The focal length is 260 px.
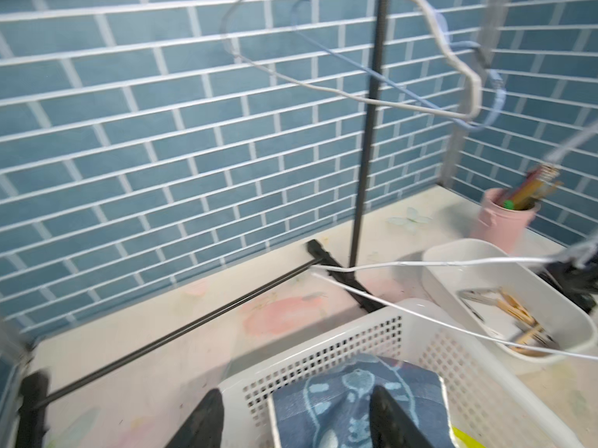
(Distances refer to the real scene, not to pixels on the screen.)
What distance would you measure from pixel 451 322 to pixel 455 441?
127mm

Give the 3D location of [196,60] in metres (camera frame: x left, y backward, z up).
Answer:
(0.166, -0.437, 0.245)

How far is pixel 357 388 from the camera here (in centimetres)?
29.9

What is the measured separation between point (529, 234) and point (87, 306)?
3.350 ft

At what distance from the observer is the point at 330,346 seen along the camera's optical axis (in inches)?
13.61

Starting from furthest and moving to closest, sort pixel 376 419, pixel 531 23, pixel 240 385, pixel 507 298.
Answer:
1. pixel 531 23
2. pixel 507 298
3. pixel 240 385
4. pixel 376 419

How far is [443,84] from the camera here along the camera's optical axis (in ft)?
2.343

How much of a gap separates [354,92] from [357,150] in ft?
0.436

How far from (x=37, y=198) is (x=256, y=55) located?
0.414 metres

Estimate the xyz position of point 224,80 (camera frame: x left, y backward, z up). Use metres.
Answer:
(0.131, -0.469, 0.232)

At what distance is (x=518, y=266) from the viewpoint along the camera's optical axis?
0.475 meters

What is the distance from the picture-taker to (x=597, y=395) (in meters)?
0.369

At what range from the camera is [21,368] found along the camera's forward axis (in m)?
0.445

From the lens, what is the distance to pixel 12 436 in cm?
35.7

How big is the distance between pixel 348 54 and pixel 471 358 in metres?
0.549

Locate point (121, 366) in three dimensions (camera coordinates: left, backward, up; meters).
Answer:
(0.308, -0.432, -0.231)

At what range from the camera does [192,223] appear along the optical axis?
21.71 inches

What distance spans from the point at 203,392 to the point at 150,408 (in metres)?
0.079

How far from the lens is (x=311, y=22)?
0.500m

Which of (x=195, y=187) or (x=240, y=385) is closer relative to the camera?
(x=240, y=385)

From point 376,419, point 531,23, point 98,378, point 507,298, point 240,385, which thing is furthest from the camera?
point 531,23

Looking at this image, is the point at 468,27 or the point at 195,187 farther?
the point at 468,27

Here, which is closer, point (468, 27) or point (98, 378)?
point (98, 378)
